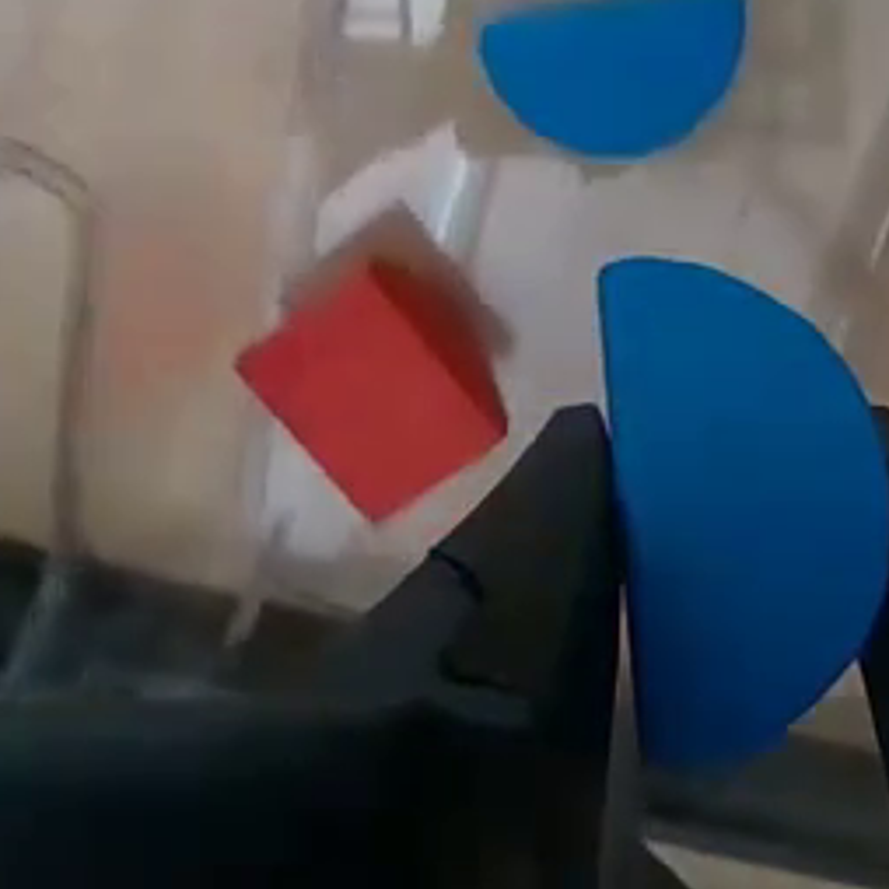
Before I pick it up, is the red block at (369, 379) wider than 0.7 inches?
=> yes
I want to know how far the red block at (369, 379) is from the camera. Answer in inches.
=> 7.2
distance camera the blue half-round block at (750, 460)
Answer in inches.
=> 3.4
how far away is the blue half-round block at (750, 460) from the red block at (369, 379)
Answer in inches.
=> 4.3
